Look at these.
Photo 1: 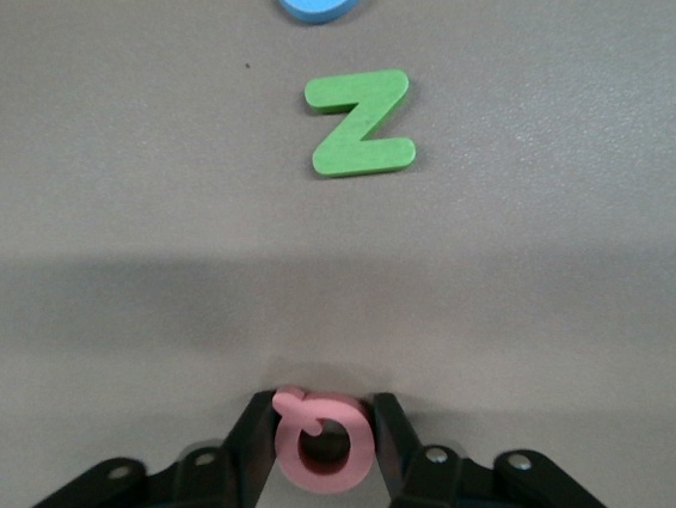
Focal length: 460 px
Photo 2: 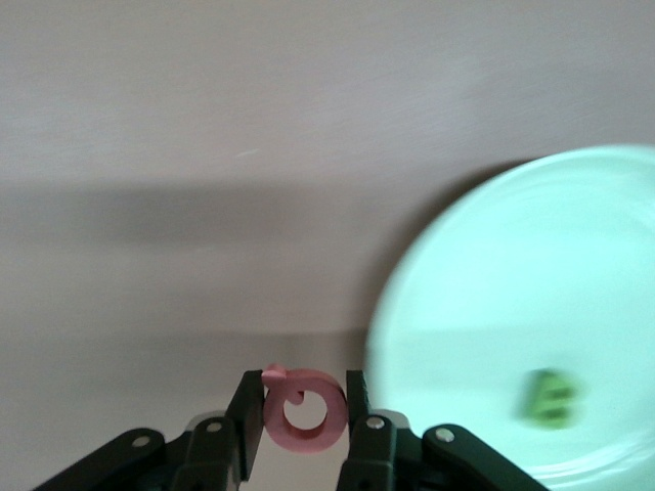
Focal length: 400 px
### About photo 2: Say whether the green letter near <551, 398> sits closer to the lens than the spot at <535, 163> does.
no

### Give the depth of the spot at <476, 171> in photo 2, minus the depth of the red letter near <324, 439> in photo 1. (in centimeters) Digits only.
4.0

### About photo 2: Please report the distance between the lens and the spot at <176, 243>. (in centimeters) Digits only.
19.5

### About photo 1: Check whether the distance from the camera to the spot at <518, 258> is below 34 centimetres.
yes

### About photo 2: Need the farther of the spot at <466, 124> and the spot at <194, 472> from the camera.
spot at <466, 124>

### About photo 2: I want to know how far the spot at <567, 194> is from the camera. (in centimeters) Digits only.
18.9

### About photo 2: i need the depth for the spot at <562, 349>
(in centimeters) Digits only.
20.7

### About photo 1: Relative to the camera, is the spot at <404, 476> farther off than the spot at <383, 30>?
no

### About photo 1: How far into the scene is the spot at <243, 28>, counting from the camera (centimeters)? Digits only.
14.7

